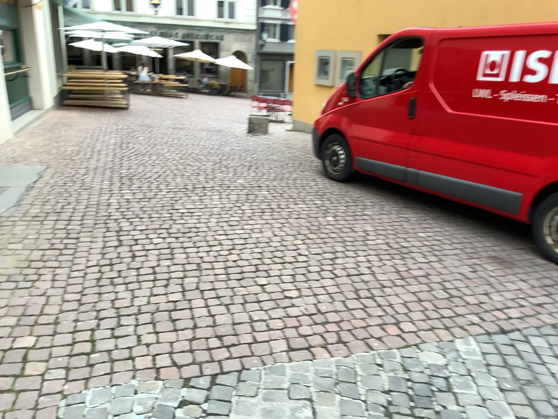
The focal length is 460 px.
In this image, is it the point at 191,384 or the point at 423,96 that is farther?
the point at 423,96

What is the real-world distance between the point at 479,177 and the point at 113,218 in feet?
11.2

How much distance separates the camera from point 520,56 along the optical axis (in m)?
3.78

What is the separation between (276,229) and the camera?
14.1 feet

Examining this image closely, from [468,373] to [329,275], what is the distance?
126cm

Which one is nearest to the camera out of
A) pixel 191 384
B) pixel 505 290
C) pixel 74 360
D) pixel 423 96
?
pixel 191 384

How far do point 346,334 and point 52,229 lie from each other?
9.10 feet

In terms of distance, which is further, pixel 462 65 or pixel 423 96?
pixel 423 96

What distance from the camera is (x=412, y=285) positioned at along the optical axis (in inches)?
131

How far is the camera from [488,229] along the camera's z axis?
459cm

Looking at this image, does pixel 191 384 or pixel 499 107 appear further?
pixel 499 107

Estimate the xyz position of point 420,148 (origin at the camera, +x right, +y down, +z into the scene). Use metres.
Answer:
(1.45, -0.61, 4.59)

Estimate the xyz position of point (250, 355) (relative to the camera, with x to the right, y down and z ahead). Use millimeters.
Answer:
(-126, 771, 2447)

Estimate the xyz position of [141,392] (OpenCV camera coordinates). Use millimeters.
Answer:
(-612, 843, 2135)

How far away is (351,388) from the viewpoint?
2.23 meters

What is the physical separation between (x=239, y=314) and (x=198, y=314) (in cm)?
25

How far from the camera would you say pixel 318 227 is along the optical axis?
14.5 ft

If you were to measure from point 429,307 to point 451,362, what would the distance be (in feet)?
1.92

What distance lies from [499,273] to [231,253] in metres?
2.11

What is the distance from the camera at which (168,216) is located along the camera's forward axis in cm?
451

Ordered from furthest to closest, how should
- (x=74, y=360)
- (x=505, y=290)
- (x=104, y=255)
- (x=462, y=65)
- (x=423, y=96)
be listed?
(x=423, y=96), (x=462, y=65), (x=104, y=255), (x=505, y=290), (x=74, y=360)

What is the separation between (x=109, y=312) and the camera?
9.23 ft

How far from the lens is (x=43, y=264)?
3367mm
